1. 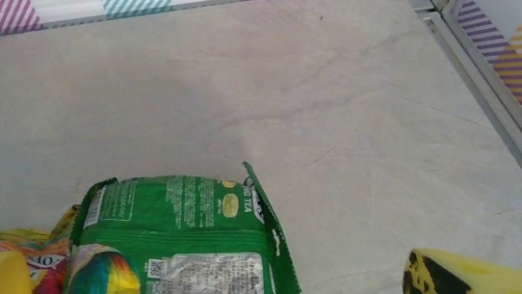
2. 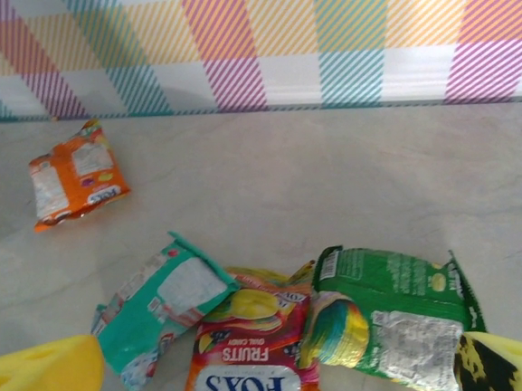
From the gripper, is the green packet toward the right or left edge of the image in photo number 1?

left

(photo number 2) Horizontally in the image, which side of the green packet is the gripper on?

left

